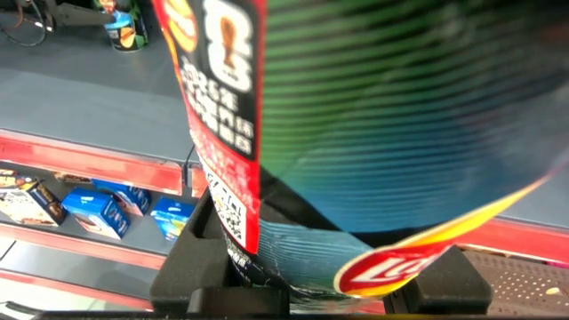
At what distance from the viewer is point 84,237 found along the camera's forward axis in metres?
0.695

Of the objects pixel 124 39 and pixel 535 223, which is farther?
pixel 124 39

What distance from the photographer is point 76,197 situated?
639 millimetres

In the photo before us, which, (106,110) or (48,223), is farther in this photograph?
(48,223)

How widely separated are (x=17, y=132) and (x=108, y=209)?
285 mm

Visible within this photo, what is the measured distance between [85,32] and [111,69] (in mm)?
139

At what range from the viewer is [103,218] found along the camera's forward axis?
2.083ft

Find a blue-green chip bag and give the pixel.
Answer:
(373, 133)

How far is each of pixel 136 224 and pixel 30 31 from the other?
1.484ft

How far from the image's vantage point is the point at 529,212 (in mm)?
345

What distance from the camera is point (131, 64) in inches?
19.25

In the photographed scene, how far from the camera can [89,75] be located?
1.571ft

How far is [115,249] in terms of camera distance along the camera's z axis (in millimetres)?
686

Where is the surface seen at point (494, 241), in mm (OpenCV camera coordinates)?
(259, 100, 354)

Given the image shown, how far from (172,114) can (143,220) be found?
407mm

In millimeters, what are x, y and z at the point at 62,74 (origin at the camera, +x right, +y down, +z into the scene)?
(-369, -143, 482)

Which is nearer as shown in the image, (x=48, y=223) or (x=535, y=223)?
(x=535, y=223)

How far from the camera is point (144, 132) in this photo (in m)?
0.406
